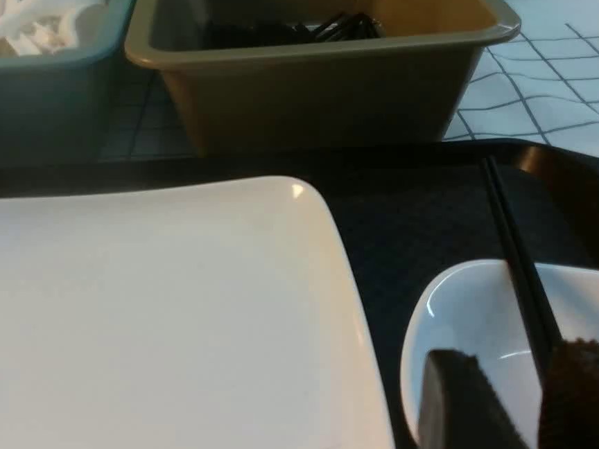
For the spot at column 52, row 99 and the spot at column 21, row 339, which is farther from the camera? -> the spot at column 52, row 99
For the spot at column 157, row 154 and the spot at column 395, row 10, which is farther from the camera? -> the spot at column 395, row 10
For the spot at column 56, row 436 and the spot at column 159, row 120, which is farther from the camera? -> the spot at column 159, row 120
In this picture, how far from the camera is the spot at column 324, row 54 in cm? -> about 35.2cm
